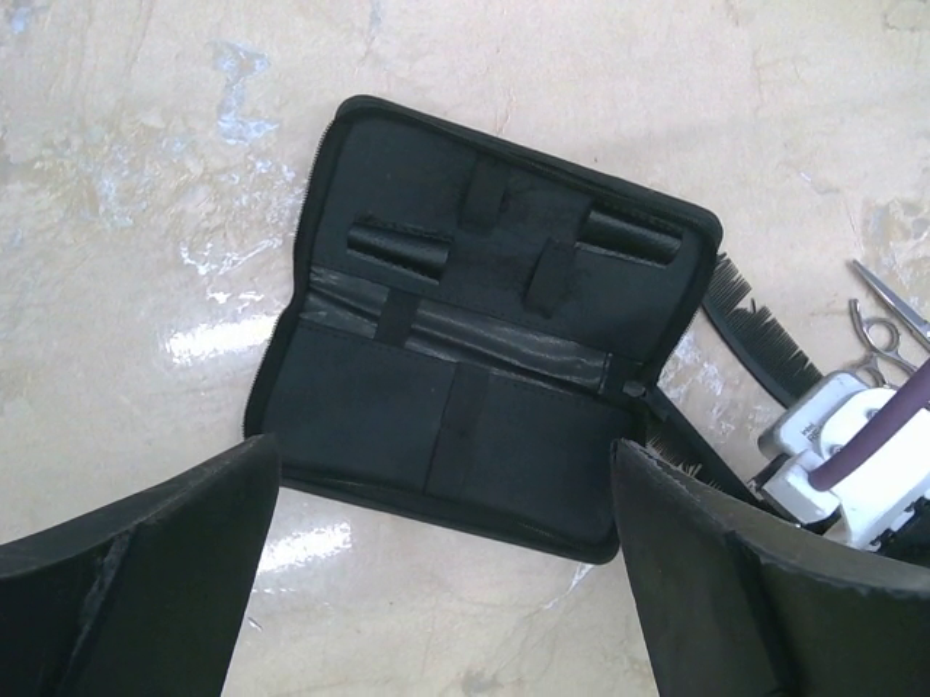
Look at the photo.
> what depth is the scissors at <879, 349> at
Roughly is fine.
About 37 cm.
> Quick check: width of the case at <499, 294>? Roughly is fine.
About 21 cm.
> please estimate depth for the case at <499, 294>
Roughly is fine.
About 32 cm.
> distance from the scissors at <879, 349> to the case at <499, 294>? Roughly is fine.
About 26 cm.
